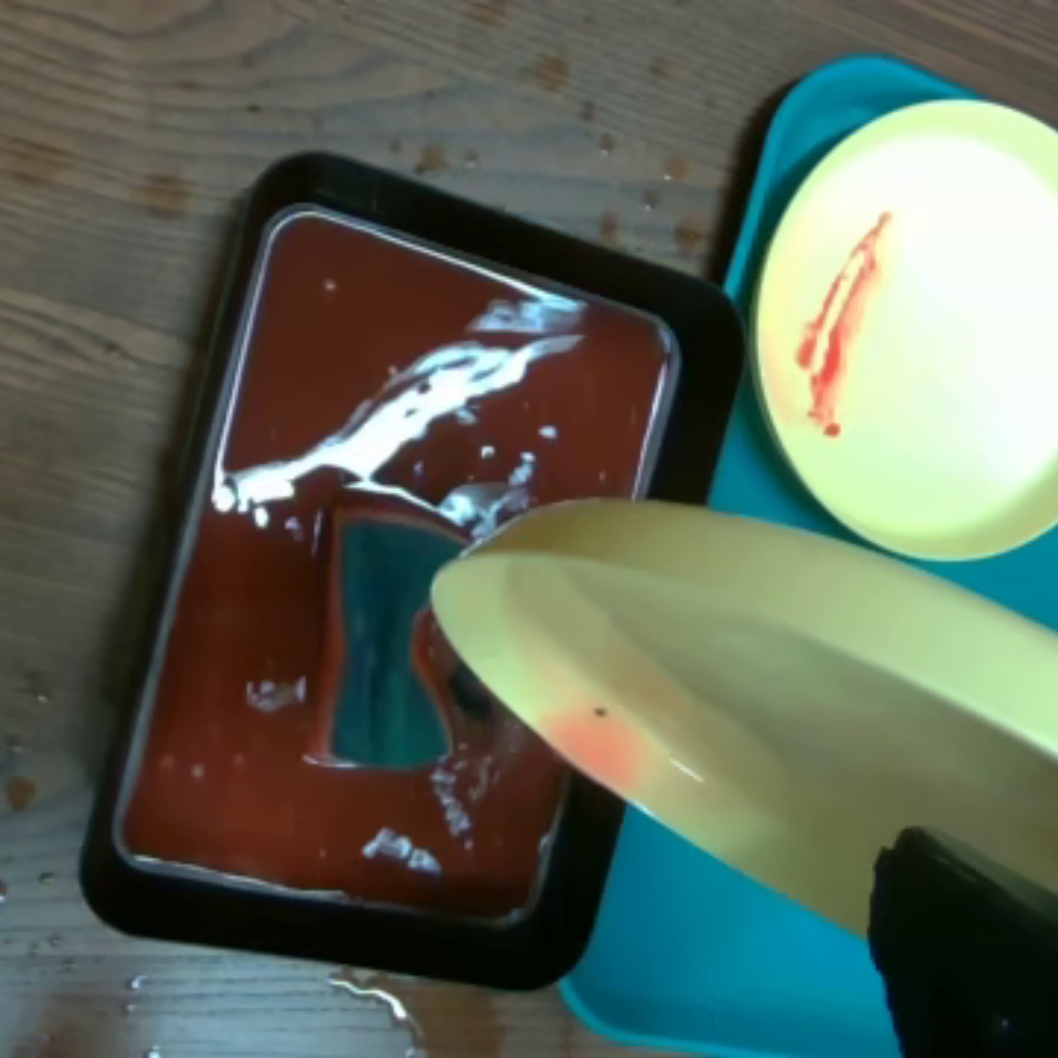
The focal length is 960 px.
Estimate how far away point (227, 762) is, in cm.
35.9
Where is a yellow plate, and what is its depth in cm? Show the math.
Location: (950, 280)
Endpoints: (952, 101), (952, 556)
Span in pixels = 556 - 101 = 455 px
Real span ≈ 19.1 cm
Depth = focal length * real span / span in pixels = 960 * 19.1 / 455 = 40.3 cm
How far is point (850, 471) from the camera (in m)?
0.41
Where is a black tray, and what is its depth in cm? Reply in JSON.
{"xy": [512, 953], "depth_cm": 37.7}
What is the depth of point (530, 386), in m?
0.37
